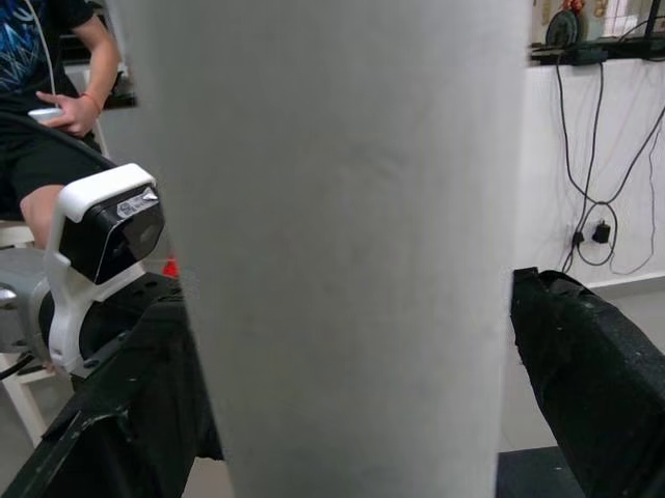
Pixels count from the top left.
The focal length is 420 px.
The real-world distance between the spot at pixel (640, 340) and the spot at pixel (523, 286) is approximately 0.025 meters.
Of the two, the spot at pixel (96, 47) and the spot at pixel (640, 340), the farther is the spot at pixel (96, 47).
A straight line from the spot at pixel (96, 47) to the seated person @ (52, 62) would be 0.099 meters long.
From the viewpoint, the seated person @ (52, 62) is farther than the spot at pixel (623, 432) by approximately 0.876 meters.
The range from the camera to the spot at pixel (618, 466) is 0.064 meters.
